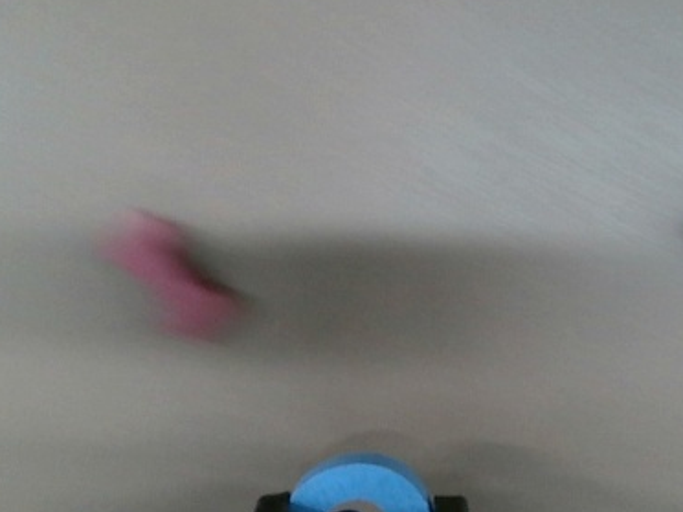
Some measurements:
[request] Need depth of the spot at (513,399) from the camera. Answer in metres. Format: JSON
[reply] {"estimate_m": 0.17}
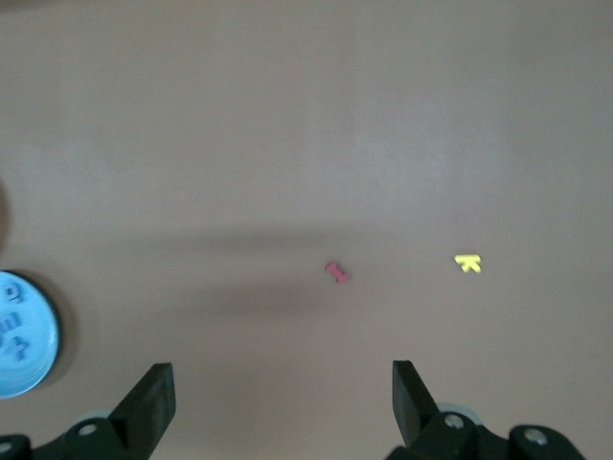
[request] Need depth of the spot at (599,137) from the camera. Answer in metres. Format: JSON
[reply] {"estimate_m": 0.48}
